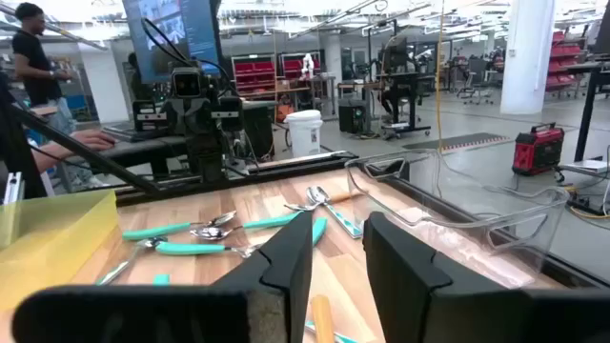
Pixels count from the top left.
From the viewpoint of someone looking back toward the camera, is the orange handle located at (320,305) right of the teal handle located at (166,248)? No.
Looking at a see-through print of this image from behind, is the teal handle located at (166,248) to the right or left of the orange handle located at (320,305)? Right.
